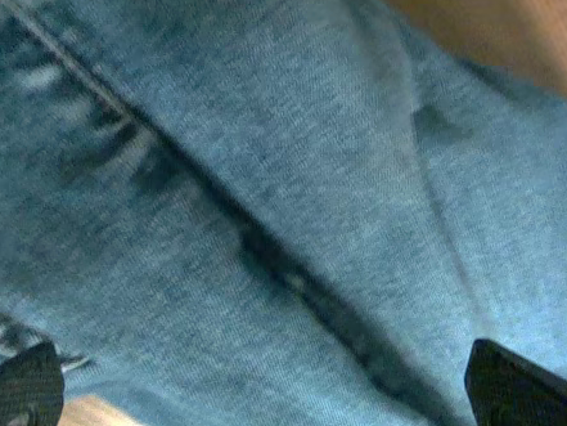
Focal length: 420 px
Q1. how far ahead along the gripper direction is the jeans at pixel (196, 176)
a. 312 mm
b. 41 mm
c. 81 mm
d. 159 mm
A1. c.

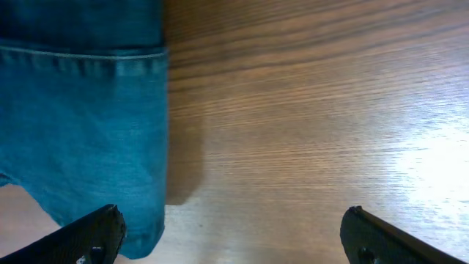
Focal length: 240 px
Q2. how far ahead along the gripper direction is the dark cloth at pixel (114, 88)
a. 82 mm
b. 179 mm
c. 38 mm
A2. a.

